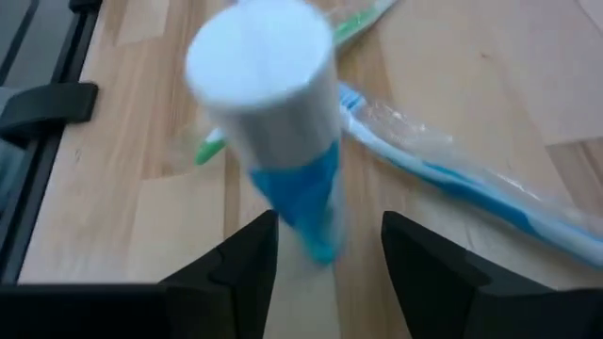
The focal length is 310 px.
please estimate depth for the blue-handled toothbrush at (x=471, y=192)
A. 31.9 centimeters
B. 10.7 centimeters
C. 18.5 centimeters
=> B
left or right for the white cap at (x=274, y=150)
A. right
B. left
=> B
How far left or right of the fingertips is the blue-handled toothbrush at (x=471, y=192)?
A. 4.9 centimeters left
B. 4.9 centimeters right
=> B
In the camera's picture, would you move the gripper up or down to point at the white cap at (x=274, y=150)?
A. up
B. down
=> A
